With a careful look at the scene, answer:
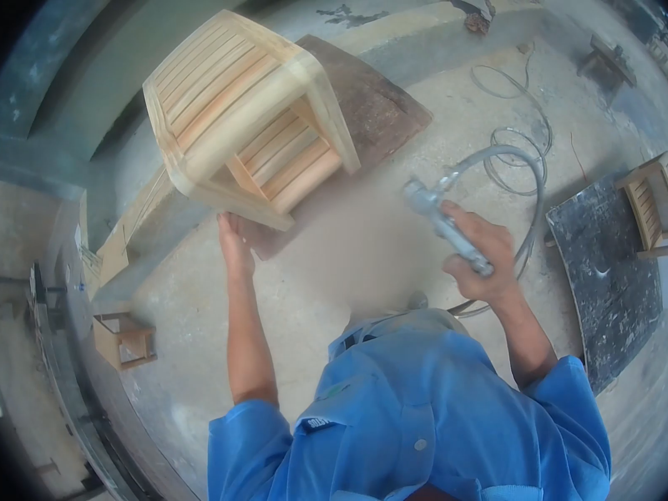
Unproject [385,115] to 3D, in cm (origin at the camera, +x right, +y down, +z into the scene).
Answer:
(16.1, -44.5, 75.0)

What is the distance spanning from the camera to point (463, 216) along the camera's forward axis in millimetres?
220

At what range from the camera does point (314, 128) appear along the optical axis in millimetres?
656

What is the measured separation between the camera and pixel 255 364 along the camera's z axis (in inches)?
14.05

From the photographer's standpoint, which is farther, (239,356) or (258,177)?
(258,177)

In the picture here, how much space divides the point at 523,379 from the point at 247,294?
1.552ft

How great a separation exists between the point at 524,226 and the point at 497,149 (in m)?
1.294

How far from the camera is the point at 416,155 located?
4.409 feet

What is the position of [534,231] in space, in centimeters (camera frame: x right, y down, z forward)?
(31.1, -3.1, 31.0)

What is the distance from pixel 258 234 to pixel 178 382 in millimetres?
1903

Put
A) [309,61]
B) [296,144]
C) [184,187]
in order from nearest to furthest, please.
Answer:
[309,61] → [184,187] → [296,144]

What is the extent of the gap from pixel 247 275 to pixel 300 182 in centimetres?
30.9

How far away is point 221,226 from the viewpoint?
1.470 feet

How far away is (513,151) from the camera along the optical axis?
0.220m

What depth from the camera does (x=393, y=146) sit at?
730 millimetres

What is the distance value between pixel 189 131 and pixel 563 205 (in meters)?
1.506

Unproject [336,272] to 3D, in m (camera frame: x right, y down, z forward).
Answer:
(0.013, 0.120, 1.409)

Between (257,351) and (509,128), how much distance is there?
70.70 inches

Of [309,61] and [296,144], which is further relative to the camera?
[296,144]

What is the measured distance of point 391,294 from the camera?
4.608 feet

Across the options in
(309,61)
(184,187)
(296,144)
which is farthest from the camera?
(296,144)

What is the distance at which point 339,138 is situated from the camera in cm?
53.8
